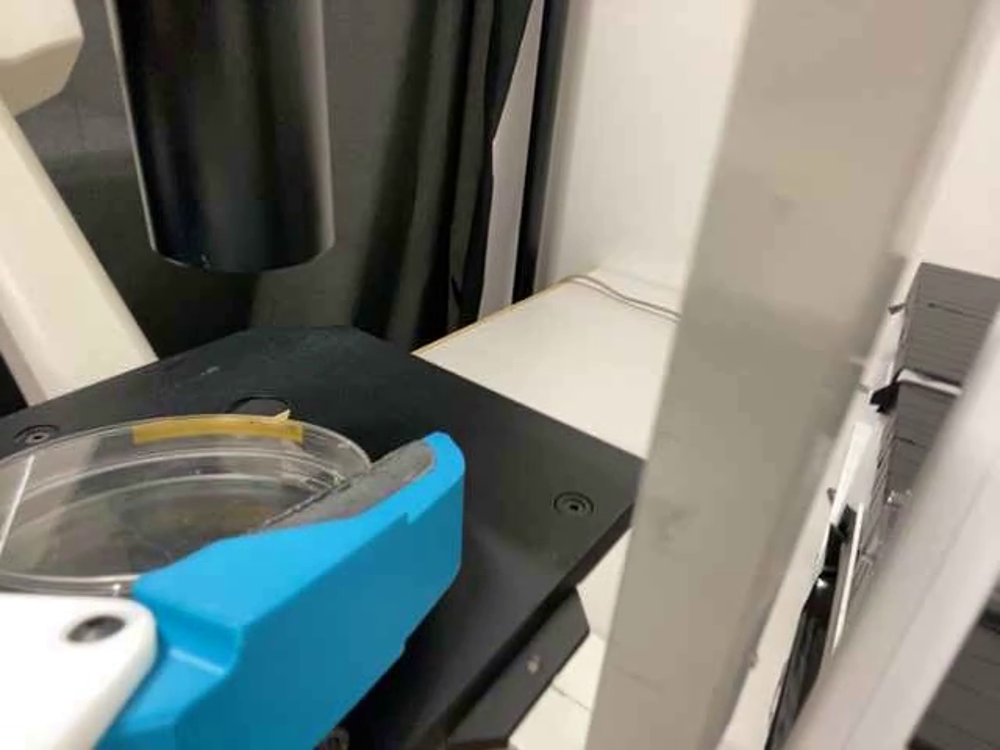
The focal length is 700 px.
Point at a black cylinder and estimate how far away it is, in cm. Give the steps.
Pixel: (225, 139)
Edges: (133, 139), (329, 129)
Size in pixels = √((329 - 133)² + (139 - 129)²) = 196 px
Actual size ≈ 4.2 cm
Distance from the camera = focal length × actual size / size in pixels = 700 × 4.2 / 196 = 15.0 cm
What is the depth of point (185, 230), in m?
0.158
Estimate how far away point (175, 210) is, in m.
0.156
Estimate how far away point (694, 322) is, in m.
0.101
